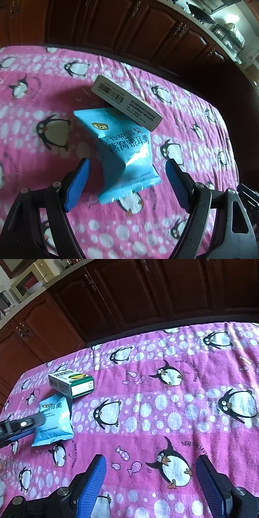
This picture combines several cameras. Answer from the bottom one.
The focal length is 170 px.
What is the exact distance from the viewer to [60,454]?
249 mm

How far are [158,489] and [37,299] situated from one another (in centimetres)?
137.6

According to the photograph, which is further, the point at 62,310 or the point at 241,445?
the point at 62,310

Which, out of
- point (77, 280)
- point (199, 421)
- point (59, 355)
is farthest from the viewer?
point (59, 355)

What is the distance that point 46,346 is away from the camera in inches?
43.33

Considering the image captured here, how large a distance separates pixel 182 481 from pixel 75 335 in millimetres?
1456

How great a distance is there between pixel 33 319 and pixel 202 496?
129.6 cm

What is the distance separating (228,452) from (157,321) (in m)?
1.234

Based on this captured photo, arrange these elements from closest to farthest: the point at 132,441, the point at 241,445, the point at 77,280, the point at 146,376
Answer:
the point at 241,445
the point at 132,441
the point at 146,376
the point at 77,280

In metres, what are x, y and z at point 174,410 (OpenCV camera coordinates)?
(0.058, 0.028, 0.211)

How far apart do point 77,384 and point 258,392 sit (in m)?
0.275

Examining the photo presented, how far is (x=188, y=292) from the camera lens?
97.4cm

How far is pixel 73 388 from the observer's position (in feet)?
0.899

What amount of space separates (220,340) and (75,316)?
1303 mm

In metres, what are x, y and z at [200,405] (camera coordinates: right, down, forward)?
(0.089, 0.021, 0.198)

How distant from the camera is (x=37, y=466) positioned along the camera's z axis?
0.840 feet

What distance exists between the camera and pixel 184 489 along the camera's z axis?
14.3 cm

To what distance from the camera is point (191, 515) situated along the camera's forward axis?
0.121 m

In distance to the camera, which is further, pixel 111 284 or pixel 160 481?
pixel 111 284

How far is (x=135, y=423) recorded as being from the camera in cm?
22.5

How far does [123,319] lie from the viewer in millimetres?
1257

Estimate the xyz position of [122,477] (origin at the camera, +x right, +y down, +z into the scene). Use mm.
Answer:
(-11, 106, 182)

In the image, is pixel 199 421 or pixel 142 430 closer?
pixel 199 421
